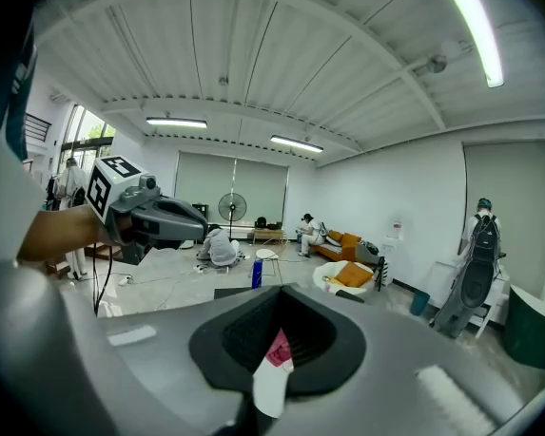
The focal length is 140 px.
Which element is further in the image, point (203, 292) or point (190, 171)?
point (190, 171)

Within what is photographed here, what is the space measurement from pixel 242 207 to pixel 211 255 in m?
2.150

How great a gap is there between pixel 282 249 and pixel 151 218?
421.9cm

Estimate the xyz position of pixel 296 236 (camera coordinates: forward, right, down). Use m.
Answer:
(5.173, 0.864, 0.699)

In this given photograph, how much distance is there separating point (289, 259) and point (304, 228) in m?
1.010

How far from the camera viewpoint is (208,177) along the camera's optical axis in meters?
4.275

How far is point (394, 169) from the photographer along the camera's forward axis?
2.382 m

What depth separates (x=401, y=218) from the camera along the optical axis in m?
2.225

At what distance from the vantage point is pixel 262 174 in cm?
471.8

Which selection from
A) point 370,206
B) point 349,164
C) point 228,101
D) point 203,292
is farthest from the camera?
point 349,164

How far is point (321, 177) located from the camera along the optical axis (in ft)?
15.687

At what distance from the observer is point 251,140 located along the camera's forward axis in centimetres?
379.8

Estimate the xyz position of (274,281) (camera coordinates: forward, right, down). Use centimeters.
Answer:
(238.0, 2.7, 110.7)

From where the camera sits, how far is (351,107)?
1.815 metres

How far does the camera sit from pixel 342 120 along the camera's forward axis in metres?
2.238

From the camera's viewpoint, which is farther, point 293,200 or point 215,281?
point 293,200

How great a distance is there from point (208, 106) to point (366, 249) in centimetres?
357.7

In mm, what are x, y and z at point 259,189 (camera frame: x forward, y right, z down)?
(4750, -450, -954)

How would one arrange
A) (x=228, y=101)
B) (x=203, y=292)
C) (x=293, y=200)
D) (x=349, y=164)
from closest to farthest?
(x=203, y=292) → (x=228, y=101) → (x=349, y=164) → (x=293, y=200)

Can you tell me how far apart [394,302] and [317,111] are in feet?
11.389

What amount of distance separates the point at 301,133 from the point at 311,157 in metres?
1.735

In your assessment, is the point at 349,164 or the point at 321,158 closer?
the point at 349,164

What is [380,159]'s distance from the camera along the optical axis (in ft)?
8.768
